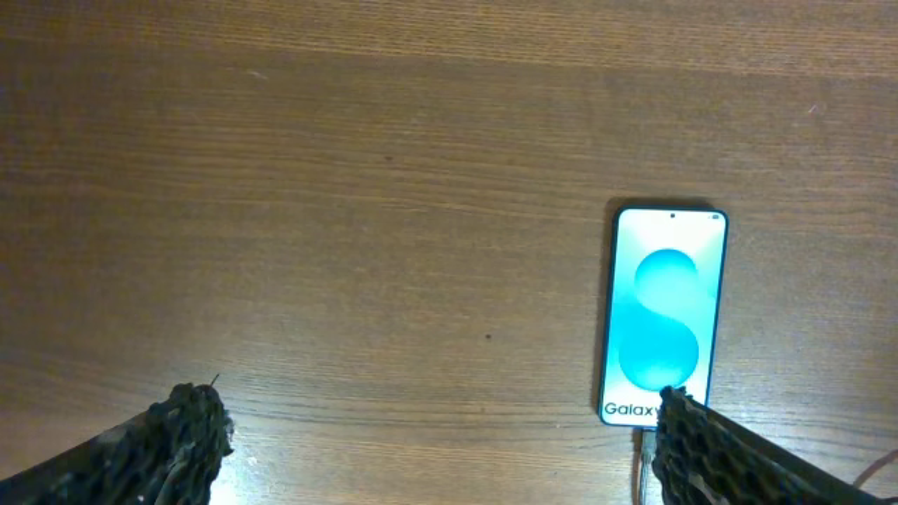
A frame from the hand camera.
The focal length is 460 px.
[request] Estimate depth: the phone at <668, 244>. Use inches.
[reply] 12.3
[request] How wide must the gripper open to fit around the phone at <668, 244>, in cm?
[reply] 7.6
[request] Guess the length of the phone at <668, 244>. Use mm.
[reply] 159
